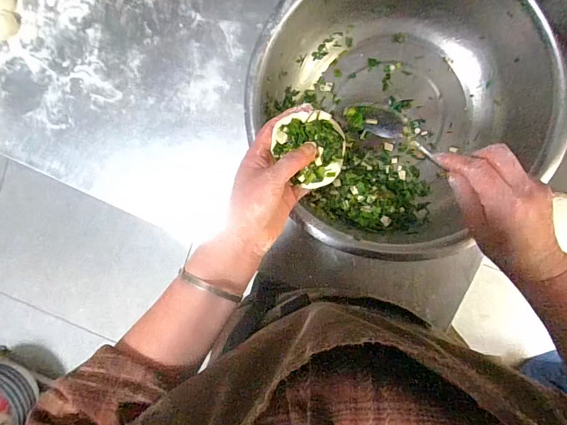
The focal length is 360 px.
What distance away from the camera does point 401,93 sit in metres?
0.491

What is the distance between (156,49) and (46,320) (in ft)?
4.685

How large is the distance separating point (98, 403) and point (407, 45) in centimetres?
51.3

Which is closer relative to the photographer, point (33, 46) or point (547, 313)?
point (547, 313)

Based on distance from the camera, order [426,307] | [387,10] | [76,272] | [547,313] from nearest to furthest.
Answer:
1. [547,313]
2. [387,10]
3. [426,307]
4. [76,272]

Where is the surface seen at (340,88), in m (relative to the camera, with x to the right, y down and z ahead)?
(0.079, -0.171, 0.499)

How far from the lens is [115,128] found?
0.541 meters

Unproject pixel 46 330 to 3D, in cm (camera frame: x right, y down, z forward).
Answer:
(-97.0, 48.5, 148.8)

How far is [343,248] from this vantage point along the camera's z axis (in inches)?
16.69

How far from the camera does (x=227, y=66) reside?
1.683 feet

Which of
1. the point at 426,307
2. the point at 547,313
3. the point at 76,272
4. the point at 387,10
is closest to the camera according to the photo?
the point at 547,313

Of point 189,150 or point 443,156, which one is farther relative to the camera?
point 189,150

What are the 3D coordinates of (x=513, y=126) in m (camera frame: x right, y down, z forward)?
(0.273, -0.102, 0.431)

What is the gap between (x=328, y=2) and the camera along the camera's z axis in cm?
44.0

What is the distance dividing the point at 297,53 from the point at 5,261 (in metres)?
1.608

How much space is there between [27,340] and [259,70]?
65.78 inches

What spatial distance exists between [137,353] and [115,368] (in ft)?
0.059

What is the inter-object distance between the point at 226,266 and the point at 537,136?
1.206 ft

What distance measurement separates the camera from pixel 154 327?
11.61 inches

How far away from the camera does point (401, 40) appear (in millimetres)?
479

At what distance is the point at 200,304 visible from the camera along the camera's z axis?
0.993 feet

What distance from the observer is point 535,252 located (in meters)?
0.291
